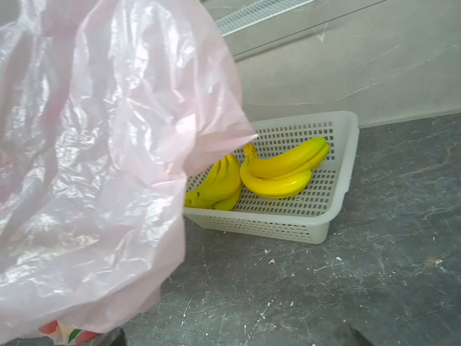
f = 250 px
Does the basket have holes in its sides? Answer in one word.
Yes
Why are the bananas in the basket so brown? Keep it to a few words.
They're not brown; they're yellow.
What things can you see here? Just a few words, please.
Bananas, a basket, a plastic bag, a countertop
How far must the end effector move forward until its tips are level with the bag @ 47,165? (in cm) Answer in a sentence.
The bag @ 47,165 lies ahead of the gripper tips, along the gripper axis, by 9.2 centimeters.
